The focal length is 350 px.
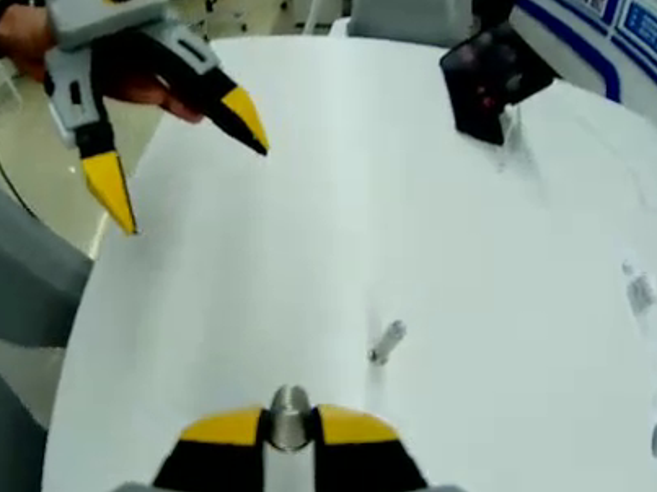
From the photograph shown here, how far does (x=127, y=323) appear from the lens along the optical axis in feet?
0.78

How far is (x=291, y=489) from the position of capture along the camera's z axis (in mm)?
185

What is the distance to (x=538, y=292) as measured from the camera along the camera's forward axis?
0.28 meters

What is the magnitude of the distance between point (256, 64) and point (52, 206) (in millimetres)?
1480

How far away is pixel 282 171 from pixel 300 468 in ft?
0.89

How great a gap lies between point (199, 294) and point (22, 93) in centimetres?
343.1

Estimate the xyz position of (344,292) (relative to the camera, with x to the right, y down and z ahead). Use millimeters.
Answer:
(13, 37, 271)

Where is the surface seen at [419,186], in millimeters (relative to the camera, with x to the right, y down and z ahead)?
(95, -61, 342)

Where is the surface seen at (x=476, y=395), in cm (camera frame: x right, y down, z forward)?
(11.7, 11.3, 22.9)

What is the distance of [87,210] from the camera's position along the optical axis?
127.1 centimetres

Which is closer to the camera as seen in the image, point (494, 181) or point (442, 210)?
point (442, 210)

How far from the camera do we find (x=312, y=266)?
282 millimetres

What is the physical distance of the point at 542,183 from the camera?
1.201 ft

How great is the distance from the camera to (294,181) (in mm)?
334

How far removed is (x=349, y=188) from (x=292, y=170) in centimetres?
6.1

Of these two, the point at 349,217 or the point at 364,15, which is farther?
the point at 364,15

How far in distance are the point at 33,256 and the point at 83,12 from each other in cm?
21.1

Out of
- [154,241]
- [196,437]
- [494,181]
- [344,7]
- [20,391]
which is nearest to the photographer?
[196,437]

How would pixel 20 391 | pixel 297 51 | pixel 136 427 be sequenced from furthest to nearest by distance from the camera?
1. pixel 20 391
2. pixel 297 51
3. pixel 136 427

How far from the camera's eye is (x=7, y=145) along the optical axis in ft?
5.05

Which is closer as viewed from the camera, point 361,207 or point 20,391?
point 361,207

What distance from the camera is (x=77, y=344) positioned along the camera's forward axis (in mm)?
221

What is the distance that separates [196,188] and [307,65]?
0.29 m
